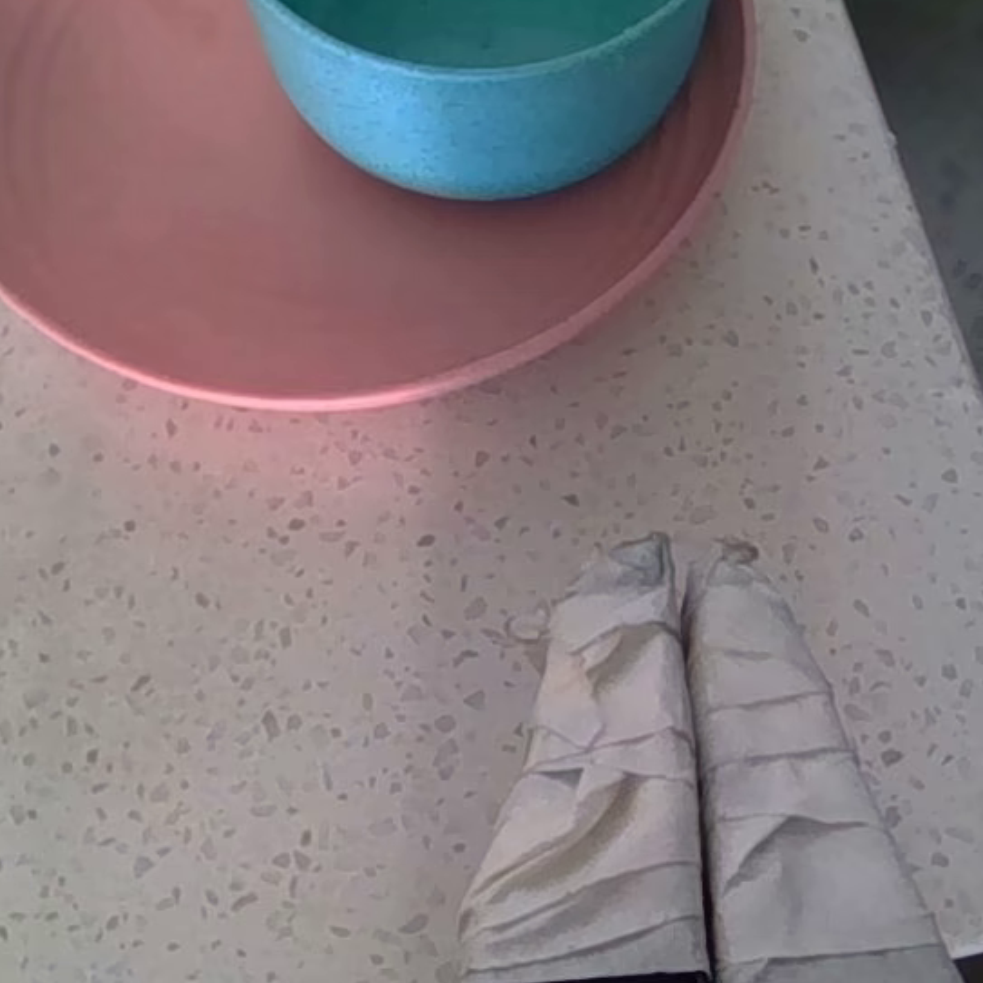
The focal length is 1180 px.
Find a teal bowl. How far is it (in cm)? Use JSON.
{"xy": [482, 80], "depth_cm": 25.4}
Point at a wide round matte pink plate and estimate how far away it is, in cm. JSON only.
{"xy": [272, 283], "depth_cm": 28.9}
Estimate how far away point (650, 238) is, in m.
0.275
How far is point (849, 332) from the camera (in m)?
0.299
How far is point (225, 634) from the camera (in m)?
0.273
